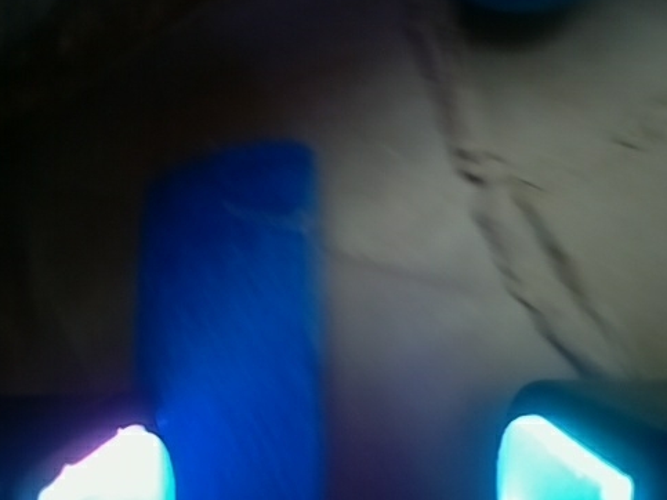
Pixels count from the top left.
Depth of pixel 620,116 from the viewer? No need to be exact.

4 in

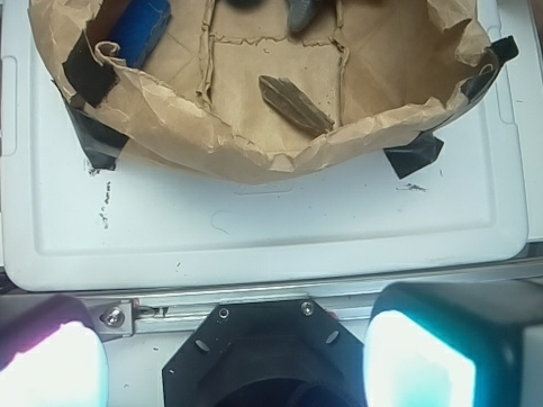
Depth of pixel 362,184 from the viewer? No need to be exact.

12 in

